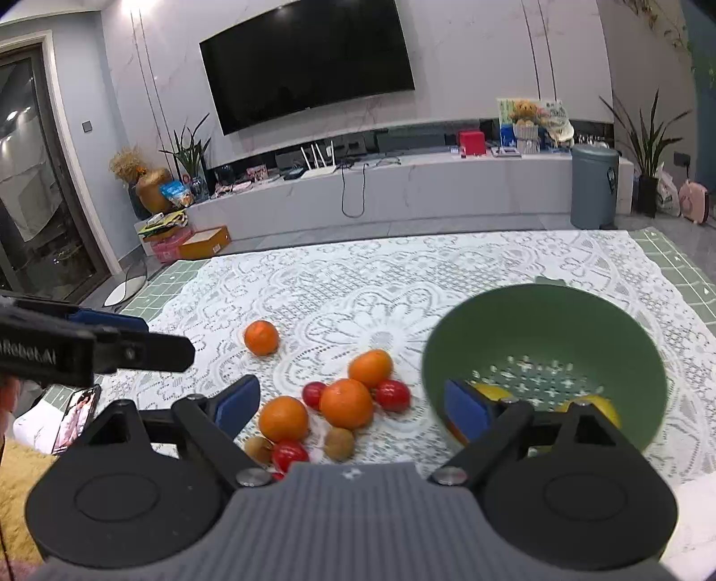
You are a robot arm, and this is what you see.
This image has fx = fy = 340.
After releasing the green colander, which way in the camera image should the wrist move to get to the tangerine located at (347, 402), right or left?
left
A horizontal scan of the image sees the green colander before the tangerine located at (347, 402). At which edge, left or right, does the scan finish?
left
